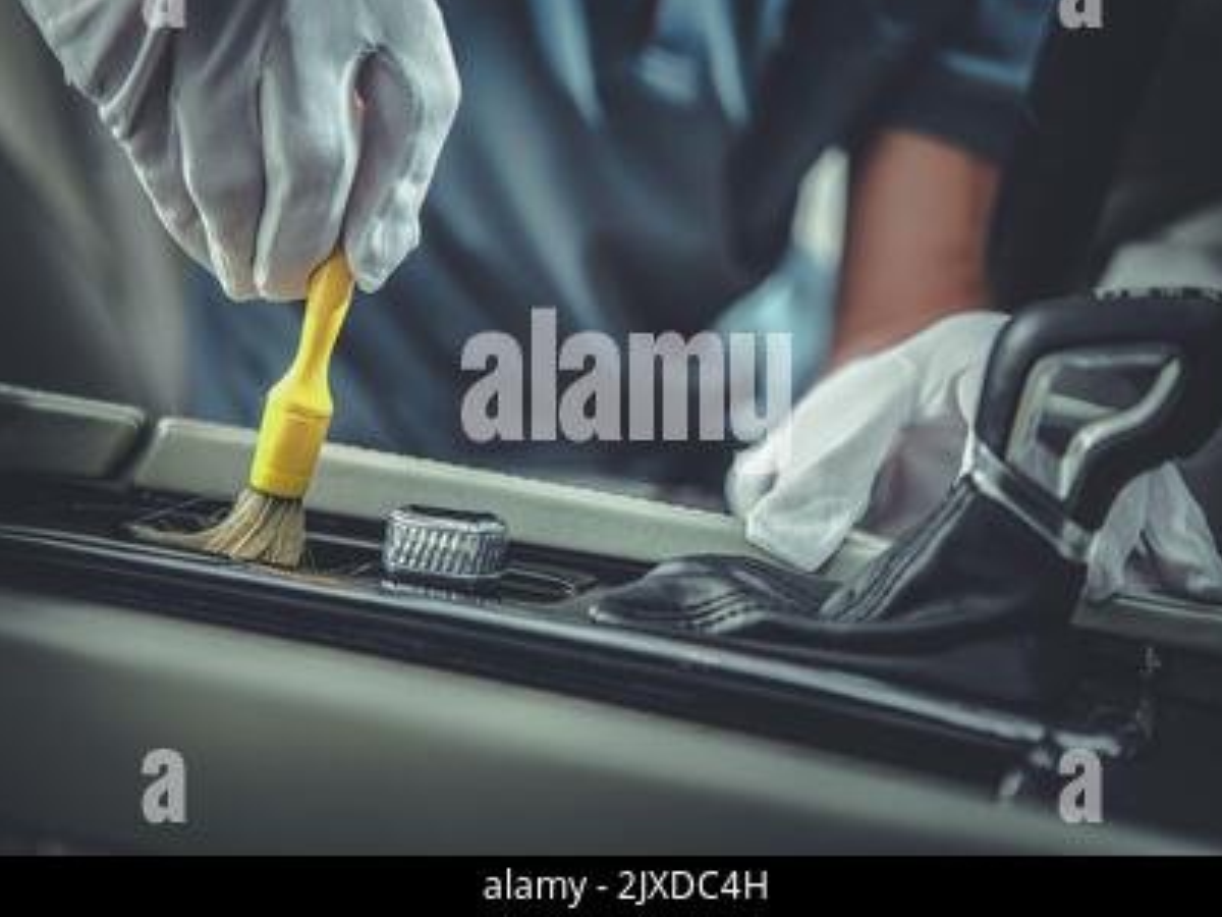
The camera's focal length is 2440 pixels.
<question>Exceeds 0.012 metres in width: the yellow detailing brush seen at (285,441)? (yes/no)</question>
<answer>yes</answer>
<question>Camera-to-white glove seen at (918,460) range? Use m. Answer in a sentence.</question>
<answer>The camera's distance to the white glove seen at (918,460) comes out to 0.907 metres.</answer>
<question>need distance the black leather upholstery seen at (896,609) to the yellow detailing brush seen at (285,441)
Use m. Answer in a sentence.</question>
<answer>The straight-line distance between the black leather upholstery seen at (896,609) and the yellow detailing brush seen at (285,441) is 0.241 metres.</answer>
